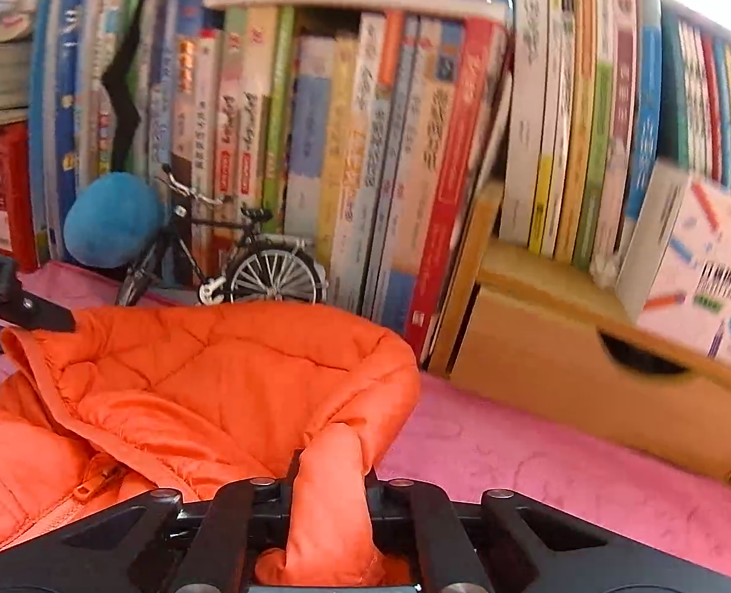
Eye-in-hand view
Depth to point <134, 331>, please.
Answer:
217 mm
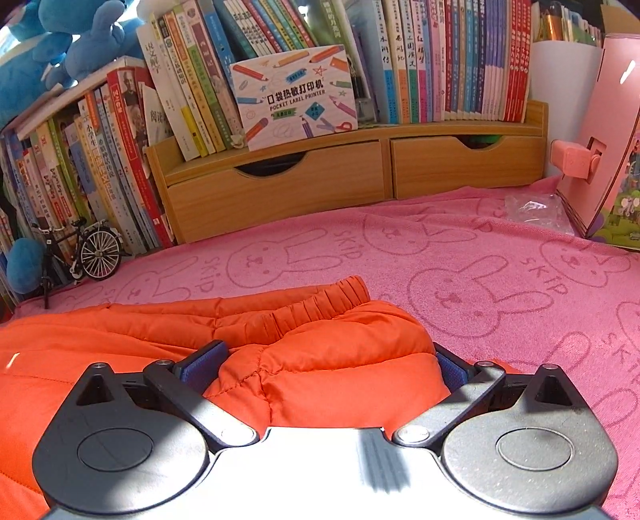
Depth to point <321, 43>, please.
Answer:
275 mm
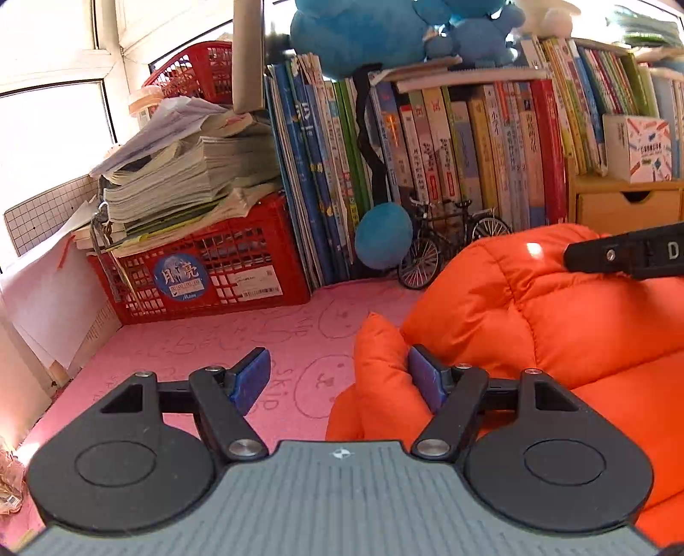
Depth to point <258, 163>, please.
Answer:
365 mm
